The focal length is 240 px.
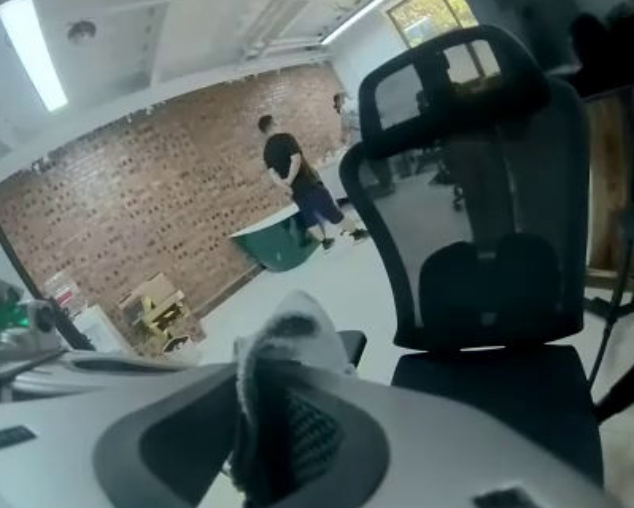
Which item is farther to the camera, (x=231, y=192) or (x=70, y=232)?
(x=231, y=192)

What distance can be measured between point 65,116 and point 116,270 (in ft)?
6.02

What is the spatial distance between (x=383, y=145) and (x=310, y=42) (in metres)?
4.17

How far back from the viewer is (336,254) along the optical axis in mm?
2628

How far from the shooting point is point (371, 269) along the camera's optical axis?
212.5 cm

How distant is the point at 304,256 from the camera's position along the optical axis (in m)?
2.78

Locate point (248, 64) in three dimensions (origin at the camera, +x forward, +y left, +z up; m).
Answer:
(2.777, 0.826, 2.753)

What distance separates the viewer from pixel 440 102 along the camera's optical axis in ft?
1.18

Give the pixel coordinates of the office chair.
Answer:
[487, 254]

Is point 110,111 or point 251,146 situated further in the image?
point 251,146

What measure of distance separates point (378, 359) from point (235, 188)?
2430 mm

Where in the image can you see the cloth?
(291, 335)

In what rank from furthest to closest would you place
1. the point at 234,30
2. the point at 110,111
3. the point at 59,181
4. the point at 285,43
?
the point at 285,43 → the point at 234,30 → the point at 110,111 → the point at 59,181

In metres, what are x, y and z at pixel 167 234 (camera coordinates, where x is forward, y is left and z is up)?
(2.238, 1.601, 0.209)

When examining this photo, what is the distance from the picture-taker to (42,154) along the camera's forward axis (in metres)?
1.26

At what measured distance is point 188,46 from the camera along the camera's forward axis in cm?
185.5

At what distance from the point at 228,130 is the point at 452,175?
9.771 feet

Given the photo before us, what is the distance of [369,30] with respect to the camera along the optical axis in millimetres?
3104

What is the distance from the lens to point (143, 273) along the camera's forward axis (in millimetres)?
2071
